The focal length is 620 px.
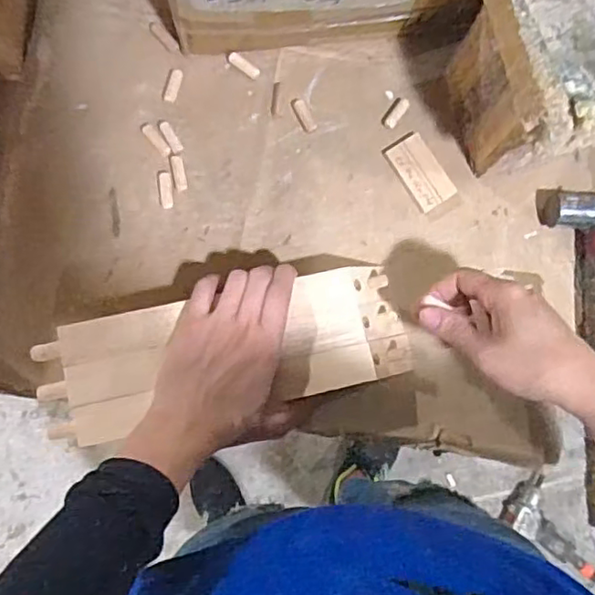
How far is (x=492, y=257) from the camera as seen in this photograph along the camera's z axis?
55.3 centimetres

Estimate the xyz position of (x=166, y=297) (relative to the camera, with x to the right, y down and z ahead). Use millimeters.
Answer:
(-111, 0, 525)

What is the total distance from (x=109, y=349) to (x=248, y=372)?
4.32 inches

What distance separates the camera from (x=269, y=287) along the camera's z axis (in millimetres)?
467

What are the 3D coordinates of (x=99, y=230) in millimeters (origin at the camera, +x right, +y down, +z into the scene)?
(-167, -56, 520)

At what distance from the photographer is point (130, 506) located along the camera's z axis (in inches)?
14.36

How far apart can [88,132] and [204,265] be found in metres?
0.15

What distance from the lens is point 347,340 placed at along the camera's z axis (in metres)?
0.48

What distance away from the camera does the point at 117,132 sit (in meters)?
0.53

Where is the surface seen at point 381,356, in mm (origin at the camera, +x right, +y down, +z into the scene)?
(67, 47, 498)

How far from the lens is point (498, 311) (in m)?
0.41

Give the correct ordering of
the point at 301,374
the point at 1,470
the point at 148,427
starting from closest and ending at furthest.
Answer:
the point at 148,427, the point at 301,374, the point at 1,470

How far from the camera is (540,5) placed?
1.409ft

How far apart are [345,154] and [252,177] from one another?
0.277 ft

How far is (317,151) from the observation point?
54.4 cm

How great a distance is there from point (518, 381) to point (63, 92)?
435 millimetres

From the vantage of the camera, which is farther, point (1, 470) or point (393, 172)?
point (1, 470)

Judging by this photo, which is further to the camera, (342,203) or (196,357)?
(342,203)

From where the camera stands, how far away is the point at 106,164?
52.8cm

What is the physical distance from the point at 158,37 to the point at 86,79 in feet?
0.25

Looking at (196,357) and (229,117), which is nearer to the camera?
(196,357)

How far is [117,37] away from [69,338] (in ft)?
0.89

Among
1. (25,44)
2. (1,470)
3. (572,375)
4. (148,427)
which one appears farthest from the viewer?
(1,470)
